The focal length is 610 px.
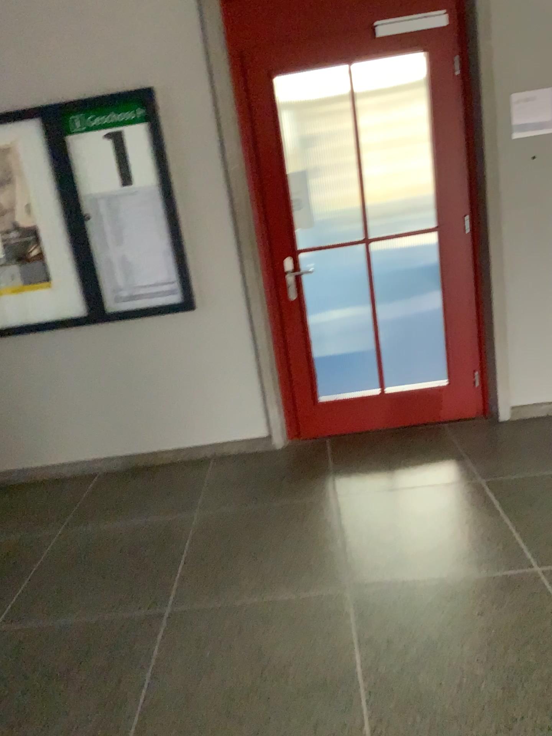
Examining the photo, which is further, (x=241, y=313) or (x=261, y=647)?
(x=241, y=313)

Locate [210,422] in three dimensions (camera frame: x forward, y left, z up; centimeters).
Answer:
(354, 37, -36)

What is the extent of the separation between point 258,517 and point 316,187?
1.72 meters

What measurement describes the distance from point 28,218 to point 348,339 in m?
1.84

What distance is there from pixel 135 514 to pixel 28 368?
3.68 feet

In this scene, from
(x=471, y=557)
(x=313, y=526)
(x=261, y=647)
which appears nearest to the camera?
(x=261, y=647)

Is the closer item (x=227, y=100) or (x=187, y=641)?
(x=187, y=641)

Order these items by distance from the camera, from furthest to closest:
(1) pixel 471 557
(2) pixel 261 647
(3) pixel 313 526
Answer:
(3) pixel 313 526 → (1) pixel 471 557 → (2) pixel 261 647

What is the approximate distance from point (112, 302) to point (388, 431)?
172 centimetres

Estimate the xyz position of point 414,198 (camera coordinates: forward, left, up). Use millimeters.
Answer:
(3242, -739, 857)

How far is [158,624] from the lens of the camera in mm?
2193

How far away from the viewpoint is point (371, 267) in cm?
333

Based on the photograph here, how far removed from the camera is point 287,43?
3055 millimetres

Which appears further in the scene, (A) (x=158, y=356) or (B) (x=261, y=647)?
(A) (x=158, y=356)

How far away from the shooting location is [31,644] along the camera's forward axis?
86.4 inches

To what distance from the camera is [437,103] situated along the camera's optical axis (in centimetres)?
310

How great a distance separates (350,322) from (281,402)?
609mm

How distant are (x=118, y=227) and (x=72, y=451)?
4.41 feet

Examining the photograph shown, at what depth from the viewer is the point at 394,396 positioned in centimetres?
351

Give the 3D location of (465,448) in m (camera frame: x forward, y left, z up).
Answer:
(3.18, -0.99, -0.46)

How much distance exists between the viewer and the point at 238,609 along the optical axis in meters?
2.21

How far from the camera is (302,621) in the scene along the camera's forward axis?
2.11 meters

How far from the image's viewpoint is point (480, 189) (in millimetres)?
3178
